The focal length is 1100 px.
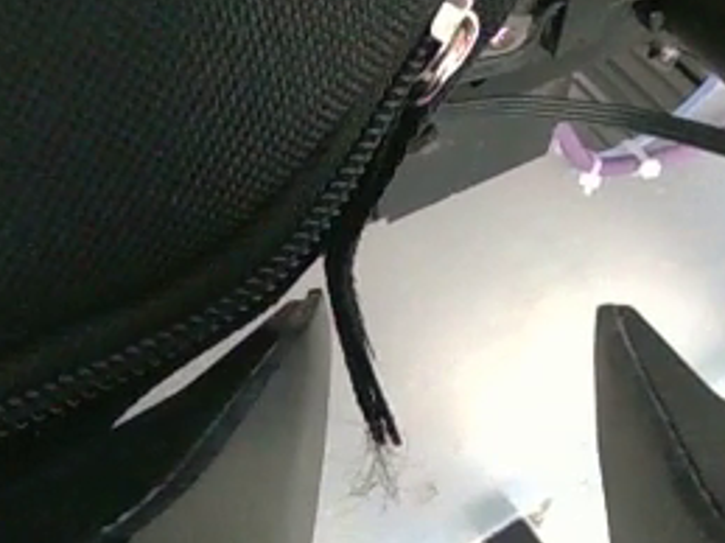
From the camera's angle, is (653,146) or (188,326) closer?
(188,326)

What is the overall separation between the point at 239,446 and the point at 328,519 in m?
0.436

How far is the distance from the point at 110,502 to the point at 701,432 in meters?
0.048

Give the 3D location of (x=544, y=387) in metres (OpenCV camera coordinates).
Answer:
(0.095, 0.060, 0.567)

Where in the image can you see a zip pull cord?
(359, 348)

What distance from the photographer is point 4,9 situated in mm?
94

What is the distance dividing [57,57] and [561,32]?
240 millimetres

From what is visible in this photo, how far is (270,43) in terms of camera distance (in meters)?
0.106

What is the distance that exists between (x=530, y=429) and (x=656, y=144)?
0.772ft

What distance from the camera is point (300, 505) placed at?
0.131 metres

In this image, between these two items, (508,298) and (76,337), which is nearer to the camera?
(76,337)

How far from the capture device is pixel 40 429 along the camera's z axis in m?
0.113

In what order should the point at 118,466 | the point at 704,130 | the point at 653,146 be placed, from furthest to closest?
the point at 653,146
the point at 704,130
the point at 118,466

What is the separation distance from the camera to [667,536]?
0.269ft

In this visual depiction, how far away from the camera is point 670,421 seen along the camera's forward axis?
9.5cm

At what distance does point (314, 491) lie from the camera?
14.1 centimetres

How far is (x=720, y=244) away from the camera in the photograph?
0.567m

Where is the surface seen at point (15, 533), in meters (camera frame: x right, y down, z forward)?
(-0.022, 0.016, 0.074)
